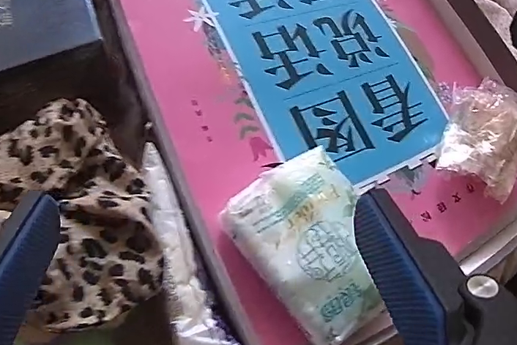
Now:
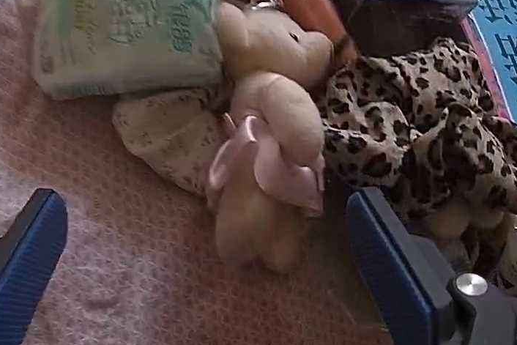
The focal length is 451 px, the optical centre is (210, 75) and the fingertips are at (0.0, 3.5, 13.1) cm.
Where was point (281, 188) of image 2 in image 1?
out of view
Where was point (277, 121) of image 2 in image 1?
out of view
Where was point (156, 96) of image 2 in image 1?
out of view
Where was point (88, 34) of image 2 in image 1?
out of view
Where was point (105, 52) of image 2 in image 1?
out of view
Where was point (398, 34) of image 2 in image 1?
[26, 103]
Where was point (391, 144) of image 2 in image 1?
out of view
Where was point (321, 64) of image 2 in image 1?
out of view
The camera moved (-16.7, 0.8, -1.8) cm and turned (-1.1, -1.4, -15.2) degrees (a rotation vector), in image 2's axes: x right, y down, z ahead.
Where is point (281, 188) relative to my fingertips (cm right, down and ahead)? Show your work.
Same point in image 1: out of view, so can't triangulate
Depth ≈ 14.4 cm
Right of the camera = (x - centre x) × depth / focal length = (281 - 210) × 14.4 / 451 = 2.3 cm
Down from the camera = (y - centre y) × depth / focal length = (188 - 75) × 14.4 / 451 = 3.6 cm
Offset = (right, down, depth) - fingertips = (2.3, 3.6, 14.4) - (0.0, 3.5, 13.1) = (2.3, 0.1, 1.3) cm
Between the fingers? maybe
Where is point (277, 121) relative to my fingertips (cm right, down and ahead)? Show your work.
Same point in image 1: out of view, so can't triangulate
Depth ≈ 14.6 cm
Right of the camera = (x - centre x) × depth / focal length = (277 - 210) × 14.6 / 451 = 2.2 cm
Down from the camera = (y - centre y) × depth / focal length = (121 - 75) × 14.6 / 451 = 1.5 cm
Offset = (right, down, depth) - fingertips = (2.2, 1.5, 14.6) - (0.0, 3.5, 13.1) = (2.2, -2.0, 1.5) cm
Between the fingers? no
